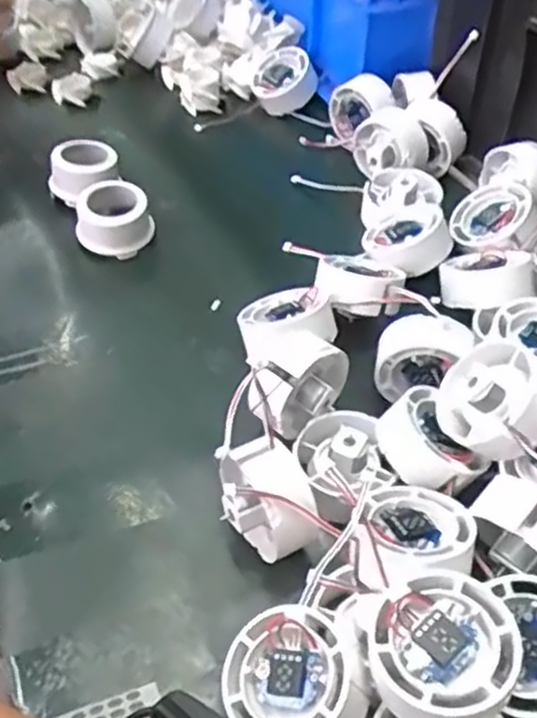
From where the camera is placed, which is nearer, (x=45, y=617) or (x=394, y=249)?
(x=45, y=617)

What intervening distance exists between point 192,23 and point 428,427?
1.700 feet

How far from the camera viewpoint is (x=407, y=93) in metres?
0.57

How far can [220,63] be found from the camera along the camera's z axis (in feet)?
2.20

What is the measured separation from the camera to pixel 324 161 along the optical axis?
60.5 cm

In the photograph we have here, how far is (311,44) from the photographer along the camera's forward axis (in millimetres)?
652

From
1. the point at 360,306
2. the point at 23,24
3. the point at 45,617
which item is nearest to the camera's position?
the point at 45,617

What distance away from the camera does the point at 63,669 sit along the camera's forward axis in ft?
1.02

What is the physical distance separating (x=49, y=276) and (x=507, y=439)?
14.00 inches

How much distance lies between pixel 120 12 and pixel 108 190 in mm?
296

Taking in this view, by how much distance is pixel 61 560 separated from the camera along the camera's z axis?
1.138ft

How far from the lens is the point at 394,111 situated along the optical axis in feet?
1.82

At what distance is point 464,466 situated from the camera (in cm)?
35.2

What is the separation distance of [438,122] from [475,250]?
11.4cm

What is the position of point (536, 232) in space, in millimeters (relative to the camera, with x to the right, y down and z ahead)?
(176, -83, 485)

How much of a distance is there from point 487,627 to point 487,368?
0.423 ft

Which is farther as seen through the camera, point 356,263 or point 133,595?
point 356,263

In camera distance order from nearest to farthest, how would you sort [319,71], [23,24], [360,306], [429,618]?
[429,618], [360,306], [319,71], [23,24]

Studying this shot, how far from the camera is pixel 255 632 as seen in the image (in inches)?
11.61

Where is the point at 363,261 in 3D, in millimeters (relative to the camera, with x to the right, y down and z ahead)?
(62, -63, 474)

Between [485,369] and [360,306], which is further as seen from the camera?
[360,306]

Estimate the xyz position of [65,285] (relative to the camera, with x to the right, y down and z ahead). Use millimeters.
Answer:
(-149, -54, 529)

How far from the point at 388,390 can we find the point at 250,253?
17.2 centimetres
